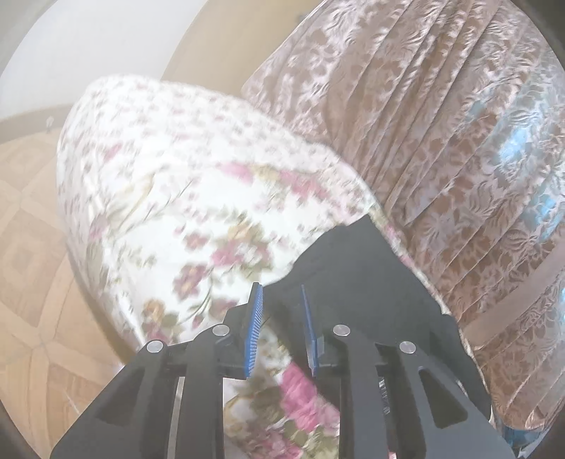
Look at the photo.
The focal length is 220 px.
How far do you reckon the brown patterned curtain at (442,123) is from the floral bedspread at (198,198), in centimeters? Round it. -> 57
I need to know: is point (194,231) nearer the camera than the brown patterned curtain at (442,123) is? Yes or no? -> yes
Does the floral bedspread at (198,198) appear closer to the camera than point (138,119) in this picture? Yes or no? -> yes
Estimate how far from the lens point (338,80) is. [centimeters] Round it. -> 50
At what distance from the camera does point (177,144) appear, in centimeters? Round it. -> 22
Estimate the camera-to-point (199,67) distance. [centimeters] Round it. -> 85
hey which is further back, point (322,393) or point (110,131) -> point (110,131)
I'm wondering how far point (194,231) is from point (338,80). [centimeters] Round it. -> 60
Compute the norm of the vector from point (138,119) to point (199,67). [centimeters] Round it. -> 101
